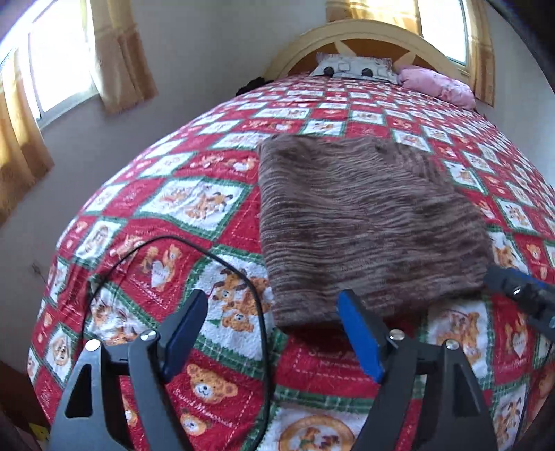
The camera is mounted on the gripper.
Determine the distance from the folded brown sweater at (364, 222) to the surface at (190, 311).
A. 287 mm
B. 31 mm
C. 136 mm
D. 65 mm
C
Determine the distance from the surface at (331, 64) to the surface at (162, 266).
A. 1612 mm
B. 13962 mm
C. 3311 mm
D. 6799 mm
A
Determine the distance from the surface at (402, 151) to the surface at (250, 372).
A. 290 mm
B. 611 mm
A
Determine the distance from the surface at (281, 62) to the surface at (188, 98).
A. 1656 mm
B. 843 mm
B
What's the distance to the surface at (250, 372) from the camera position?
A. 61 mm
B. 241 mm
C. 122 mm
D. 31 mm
C
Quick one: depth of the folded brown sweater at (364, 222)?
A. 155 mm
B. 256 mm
A
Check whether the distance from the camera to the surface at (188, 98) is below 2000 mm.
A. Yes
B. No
A
